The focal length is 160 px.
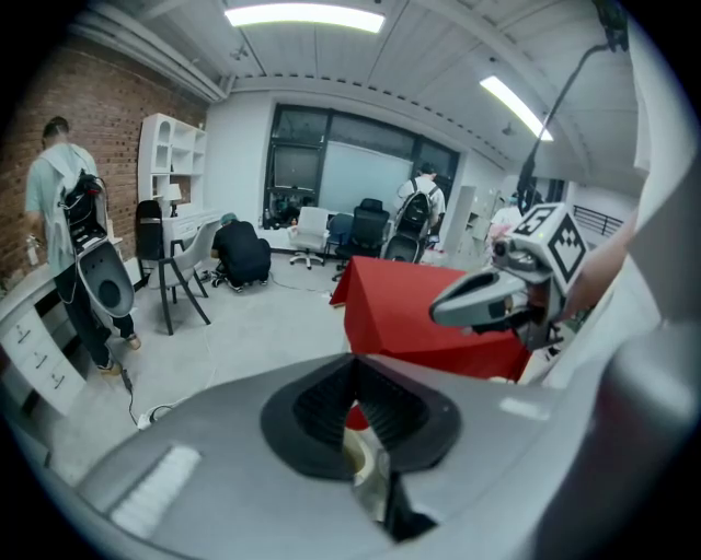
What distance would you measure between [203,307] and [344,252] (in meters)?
1.654

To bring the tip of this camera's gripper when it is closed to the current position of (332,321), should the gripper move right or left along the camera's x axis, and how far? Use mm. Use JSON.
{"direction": "left", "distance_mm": 196}

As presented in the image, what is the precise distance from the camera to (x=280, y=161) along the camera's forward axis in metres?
2.447

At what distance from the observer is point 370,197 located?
293.2 centimetres

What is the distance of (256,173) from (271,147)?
0.573 m

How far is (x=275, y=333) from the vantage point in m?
1.240

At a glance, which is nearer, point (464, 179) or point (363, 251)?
point (363, 251)

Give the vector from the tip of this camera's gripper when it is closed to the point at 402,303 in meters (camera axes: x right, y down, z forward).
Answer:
(0.153, 0.043, 0.406)

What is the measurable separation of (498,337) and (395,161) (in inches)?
130.18

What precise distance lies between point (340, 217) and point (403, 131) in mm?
2131

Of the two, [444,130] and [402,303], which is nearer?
[402,303]

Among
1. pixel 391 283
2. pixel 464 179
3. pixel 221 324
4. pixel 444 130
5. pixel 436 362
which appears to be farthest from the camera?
pixel 464 179

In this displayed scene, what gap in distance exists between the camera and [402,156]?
2.727 m

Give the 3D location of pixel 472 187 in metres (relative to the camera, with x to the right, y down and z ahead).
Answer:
(2.238, -1.611, 2.485)

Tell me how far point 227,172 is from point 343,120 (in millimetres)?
2128

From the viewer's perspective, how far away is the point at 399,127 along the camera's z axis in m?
2.432

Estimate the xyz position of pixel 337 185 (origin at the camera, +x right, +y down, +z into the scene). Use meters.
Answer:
(-0.260, -1.583, 2.750)

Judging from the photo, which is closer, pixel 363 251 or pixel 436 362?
pixel 436 362

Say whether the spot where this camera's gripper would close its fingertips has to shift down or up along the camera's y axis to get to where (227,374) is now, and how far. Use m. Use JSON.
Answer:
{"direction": "down", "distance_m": 0.596}

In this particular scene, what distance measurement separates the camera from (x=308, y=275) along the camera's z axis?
2253 mm

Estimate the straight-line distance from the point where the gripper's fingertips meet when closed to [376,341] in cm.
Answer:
28.9

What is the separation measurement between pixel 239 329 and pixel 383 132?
12.003ft

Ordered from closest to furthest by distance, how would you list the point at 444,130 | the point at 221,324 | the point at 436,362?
the point at 436,362
the point at 221,324
the point at 444,130

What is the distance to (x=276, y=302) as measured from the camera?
1.589 m

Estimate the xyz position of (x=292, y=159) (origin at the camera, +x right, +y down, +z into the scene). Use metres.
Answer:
(-1.034, -2.002, 2.459)

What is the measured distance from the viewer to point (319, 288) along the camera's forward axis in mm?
2003

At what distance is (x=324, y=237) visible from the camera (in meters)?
2.346
